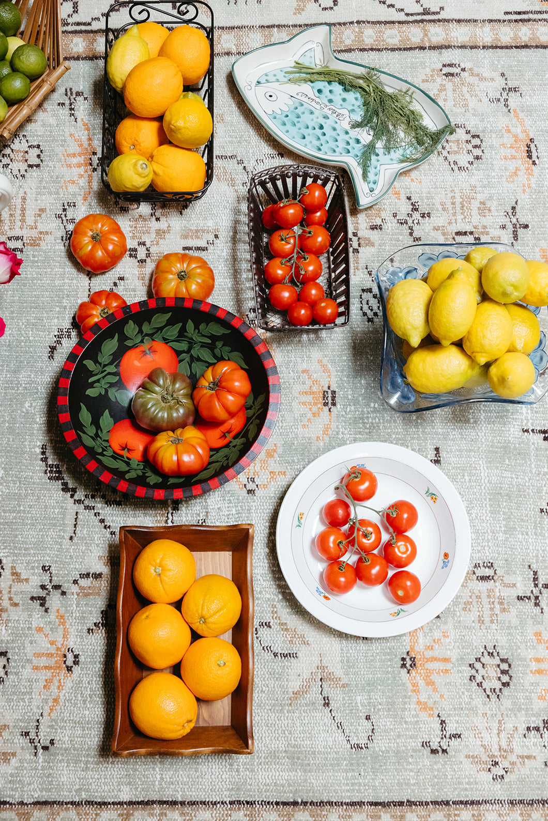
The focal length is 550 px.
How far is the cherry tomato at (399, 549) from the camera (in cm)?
101.2
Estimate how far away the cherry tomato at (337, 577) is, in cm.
98.9
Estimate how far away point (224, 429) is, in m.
0.987
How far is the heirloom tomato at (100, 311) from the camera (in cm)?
107.5
